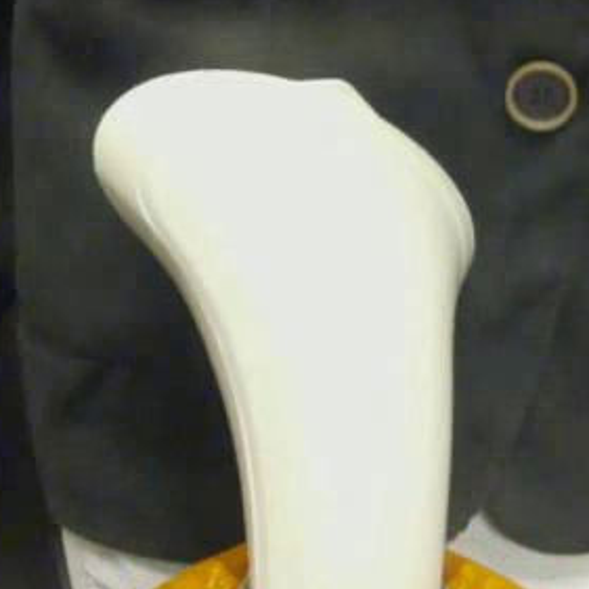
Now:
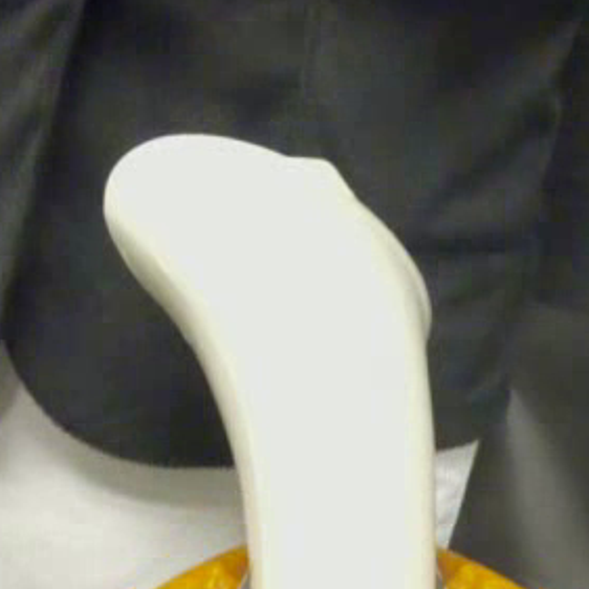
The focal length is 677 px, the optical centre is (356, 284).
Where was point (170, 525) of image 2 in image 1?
[541, 578]
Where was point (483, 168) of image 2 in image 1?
out of view
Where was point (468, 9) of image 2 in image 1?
out of view
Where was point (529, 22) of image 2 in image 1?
out of view
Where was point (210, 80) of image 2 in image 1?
out of view
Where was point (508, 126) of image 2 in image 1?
out of view
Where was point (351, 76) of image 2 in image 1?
out of view
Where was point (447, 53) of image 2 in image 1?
out of view
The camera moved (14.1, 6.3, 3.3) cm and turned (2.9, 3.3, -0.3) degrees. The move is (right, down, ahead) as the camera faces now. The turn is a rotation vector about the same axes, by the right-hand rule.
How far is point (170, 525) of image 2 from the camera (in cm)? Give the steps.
Same point in image 1: (541, 578)
Lens distortion: too large to triangulate
Depth: about 24.0 cm
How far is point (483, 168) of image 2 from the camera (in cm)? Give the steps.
Same point in image 1: out of view, so can't triangulate
Depth: about 20.8 cm
